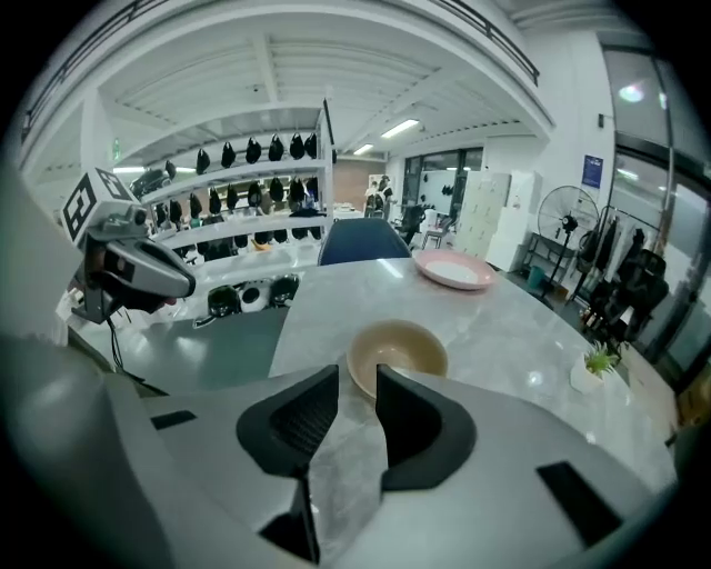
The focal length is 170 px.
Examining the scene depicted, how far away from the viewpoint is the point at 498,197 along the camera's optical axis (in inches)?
85.45

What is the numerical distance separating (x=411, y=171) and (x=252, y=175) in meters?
5.412

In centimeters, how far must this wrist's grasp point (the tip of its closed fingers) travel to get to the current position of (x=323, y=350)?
16.4

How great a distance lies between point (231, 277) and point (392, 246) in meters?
1.252

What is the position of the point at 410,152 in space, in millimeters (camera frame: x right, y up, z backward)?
(1644, 3957, -4236)

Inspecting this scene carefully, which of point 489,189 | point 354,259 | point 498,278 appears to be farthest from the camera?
point 489,189

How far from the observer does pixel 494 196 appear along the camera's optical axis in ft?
7.272

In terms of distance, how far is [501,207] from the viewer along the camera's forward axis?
2.164 metres

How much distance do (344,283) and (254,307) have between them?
1.285m

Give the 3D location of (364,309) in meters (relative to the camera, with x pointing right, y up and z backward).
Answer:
(0.018, -0.055, -0.343)

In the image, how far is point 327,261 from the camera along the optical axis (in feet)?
2.363

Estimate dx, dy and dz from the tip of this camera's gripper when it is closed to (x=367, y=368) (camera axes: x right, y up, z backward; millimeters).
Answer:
(22, -62, -105)

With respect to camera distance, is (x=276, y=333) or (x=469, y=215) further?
(x=469, y=215)

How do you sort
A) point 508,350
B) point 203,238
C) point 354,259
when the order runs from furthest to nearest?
1. point 203,238
2. point 354,259
3. point 508,350

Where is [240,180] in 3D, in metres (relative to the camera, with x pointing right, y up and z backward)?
(-1.121, 0.992, -1.291)

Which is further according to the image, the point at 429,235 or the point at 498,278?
the point at 429,235

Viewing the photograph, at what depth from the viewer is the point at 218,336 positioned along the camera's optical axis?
107.6cm

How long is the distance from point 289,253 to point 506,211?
10.626 ft

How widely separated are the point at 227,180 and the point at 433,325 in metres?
1.824

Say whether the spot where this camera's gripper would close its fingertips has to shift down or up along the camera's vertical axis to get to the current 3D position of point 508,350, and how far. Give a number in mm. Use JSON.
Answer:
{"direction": "down", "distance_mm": 69}

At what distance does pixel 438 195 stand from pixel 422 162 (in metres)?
1.287

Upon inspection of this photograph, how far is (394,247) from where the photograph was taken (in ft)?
2.613

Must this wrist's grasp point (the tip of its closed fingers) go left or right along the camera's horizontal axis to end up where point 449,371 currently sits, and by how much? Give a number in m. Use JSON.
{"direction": "right", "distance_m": 0.145}

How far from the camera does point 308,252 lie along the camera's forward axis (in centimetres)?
165.8

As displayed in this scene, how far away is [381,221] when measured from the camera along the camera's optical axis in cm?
81.8

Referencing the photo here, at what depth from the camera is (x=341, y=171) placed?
15.882 feet

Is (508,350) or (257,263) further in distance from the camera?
(257,263)
